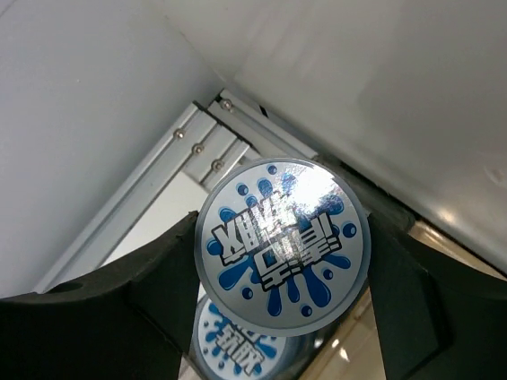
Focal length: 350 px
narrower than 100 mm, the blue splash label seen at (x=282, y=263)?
yes

